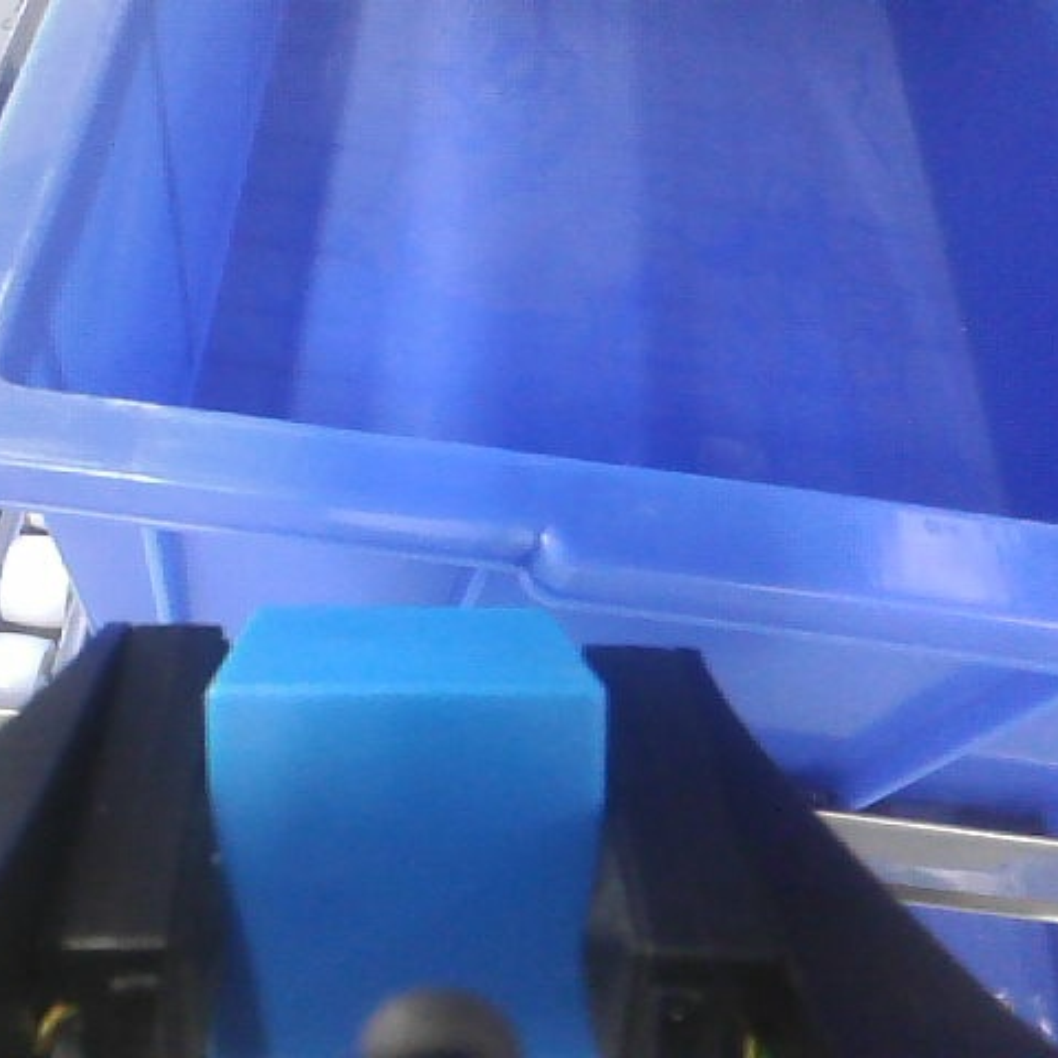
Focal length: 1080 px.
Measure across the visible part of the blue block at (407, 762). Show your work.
Actual size: about 3.7 cm
Opposite edges: (407, 609), (407, 992)
Size in pixels = 992 - 609 = 383 px
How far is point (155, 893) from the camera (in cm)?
8.2
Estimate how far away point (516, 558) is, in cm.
19.0
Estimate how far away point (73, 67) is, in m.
0.228
